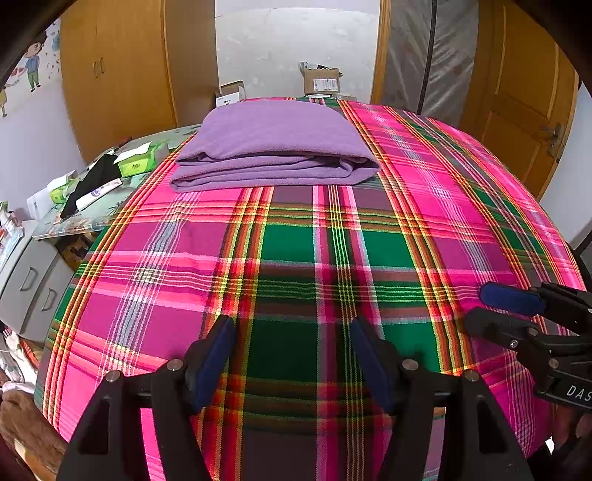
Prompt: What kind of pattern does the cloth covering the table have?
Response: It has a plaid pattern of crossing stripes.

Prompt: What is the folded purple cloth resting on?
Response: It is resting on a table covered with a colourful cloth.

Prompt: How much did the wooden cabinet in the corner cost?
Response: Can't tell from the photo.

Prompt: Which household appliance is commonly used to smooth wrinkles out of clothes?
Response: An iron.

Prompt: At what distance from the camera does the white label seen at (321,80) appear?
Response: 945 millimetres

